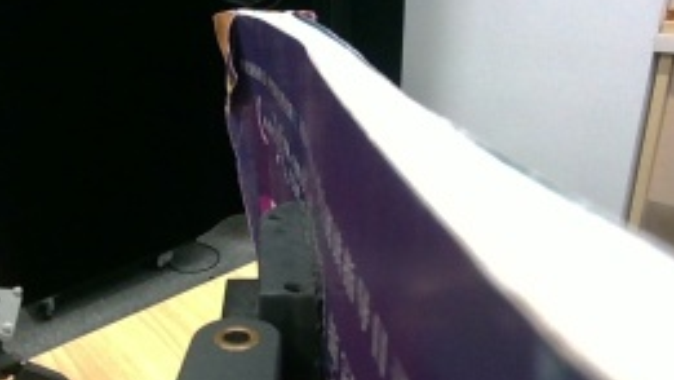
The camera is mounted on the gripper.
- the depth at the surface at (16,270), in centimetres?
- 132.5 cm
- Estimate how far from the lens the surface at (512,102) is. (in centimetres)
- 155.9 cm
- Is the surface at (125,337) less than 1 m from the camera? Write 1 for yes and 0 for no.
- 1
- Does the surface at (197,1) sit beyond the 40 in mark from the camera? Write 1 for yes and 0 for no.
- 1
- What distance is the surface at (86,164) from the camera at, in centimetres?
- 137.2 cm
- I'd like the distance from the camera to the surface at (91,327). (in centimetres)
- 144.6 cm
